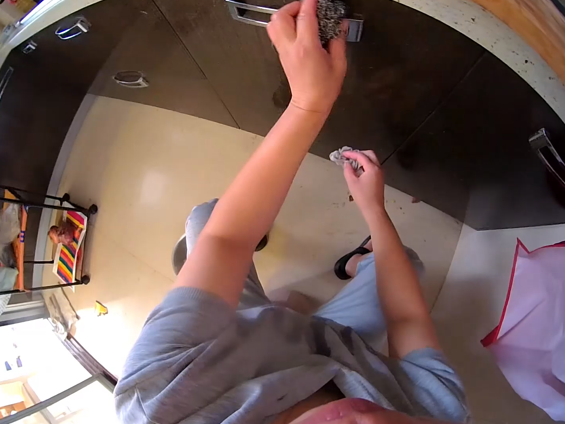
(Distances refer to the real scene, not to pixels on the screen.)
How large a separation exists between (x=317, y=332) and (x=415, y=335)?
5.92 inches

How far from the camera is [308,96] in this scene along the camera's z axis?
239mm

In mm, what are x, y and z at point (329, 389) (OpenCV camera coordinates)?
(48, 166, 181)

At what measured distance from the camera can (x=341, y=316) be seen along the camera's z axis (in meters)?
0.454

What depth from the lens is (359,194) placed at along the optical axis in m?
0.405

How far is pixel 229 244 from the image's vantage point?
26.9cm

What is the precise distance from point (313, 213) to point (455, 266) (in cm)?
60.5

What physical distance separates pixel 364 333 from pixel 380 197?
0.262 m

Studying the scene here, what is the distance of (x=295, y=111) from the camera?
259 mm

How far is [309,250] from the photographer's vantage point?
2.903ft

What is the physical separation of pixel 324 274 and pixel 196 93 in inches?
29.92

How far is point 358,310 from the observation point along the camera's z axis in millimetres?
435

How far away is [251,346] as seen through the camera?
207mm

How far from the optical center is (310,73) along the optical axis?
0.212 metres

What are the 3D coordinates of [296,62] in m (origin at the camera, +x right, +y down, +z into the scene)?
(0.016, -0.149, 0.209)

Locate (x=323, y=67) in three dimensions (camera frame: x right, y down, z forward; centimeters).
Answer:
(4.3, -14.3, 20.9)
